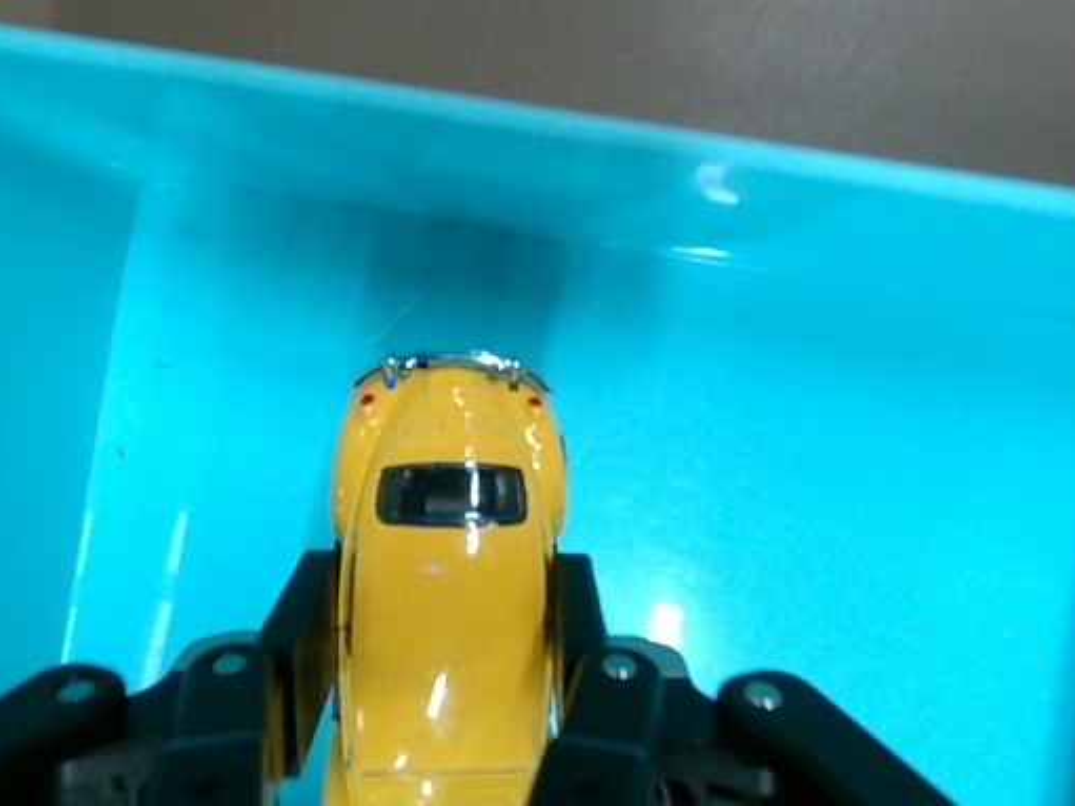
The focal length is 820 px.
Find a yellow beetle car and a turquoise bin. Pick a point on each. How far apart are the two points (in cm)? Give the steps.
Yellow beetle car: pixel (449, 459), depth ≈ 14.2 cm
Turquoise bin: pixel (865, 390), depth ≈ 23.3 cm
Difference across the image ≈ 11.4 cm
Depth difference = 23.3 − 14.2 = 9.1 cm
Straight-line distance = √(difference across the image² + depth difference²) = √(11.4² + 9.1²) = 14.6 cm
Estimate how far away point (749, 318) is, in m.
0.235
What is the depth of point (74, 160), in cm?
22.2
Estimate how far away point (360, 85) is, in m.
0.144
